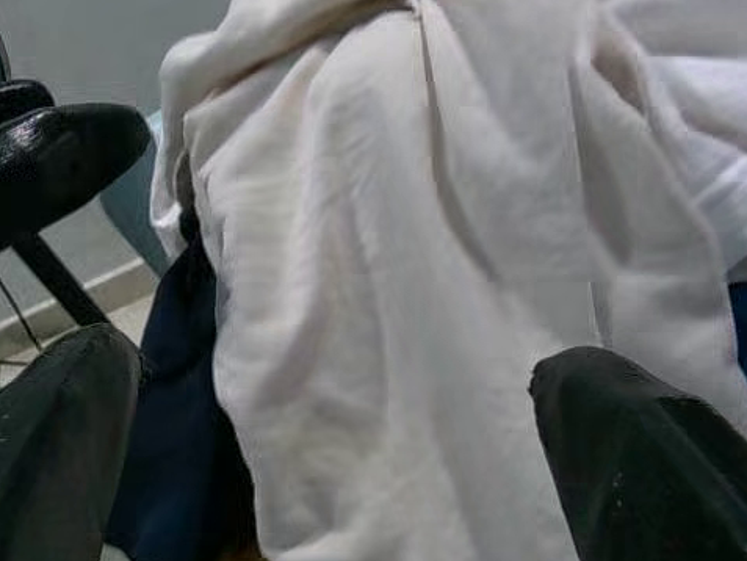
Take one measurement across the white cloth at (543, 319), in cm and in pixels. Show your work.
Physical size ≈ 12.2 cm
Opposite edges: (233, 421), (727, 259)
Apparent size = √((727 − 233)² + (421 − 259)²) = 520 px
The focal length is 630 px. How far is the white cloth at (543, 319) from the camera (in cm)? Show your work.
Depth = focal length × physical size ÷ apparent size = 630 × 12.2 ÷ 520 = 14.8 cm
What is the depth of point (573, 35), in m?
0.15
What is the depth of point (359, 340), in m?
0.17
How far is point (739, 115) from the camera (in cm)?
13.7
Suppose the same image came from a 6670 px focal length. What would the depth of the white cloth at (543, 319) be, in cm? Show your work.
Depth = focal length × physical size ÷ apparent size = 6670 × 12.2 ÷ 520 = 156.5 cm
